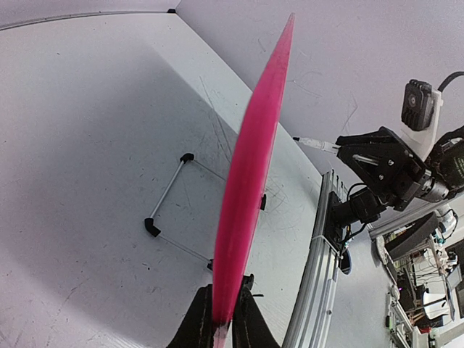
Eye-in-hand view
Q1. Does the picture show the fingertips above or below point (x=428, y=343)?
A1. Above.

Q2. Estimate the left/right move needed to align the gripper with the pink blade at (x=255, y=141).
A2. 0.2 inches to the right.

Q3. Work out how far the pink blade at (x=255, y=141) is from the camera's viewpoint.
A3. Approximately 1.6 inches.

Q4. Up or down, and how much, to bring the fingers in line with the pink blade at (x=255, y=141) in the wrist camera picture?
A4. 2.9 inches up.

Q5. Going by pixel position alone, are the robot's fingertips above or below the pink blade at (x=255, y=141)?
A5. Below.

